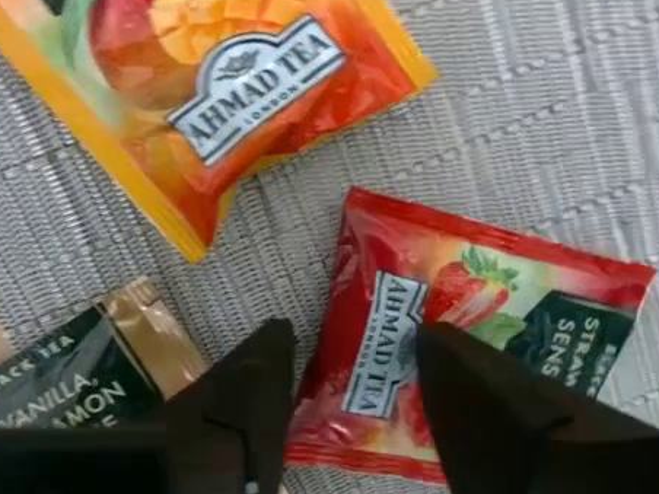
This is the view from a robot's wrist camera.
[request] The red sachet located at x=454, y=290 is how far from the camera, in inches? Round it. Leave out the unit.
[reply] 4
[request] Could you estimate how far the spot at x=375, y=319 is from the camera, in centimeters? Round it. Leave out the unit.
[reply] 10
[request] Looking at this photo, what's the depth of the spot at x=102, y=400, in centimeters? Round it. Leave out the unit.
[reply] 9
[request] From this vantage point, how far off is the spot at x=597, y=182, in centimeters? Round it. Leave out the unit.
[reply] 11
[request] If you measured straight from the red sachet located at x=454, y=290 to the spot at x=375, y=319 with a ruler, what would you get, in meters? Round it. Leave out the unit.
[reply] 0.02
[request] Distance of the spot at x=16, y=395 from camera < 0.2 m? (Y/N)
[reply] Y
